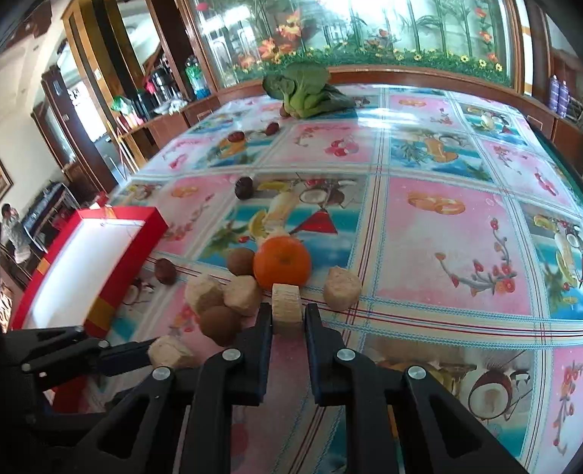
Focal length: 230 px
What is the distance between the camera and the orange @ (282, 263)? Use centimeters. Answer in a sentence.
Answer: The camera is 13.3 cm from the orange @ (282, 263).
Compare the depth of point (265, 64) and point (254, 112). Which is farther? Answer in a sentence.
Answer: The farther one is point (265, 64).
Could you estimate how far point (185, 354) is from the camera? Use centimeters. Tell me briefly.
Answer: About 11.2 cm.
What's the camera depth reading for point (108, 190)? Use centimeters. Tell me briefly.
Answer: Depth: 266.4 cm.
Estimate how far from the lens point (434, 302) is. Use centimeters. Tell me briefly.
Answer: Around 11.8 cm.
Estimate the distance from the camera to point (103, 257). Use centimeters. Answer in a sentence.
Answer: It's about 22.3 cm away.
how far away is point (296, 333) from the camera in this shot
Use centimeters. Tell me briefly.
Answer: Approximately 11.3 cm.
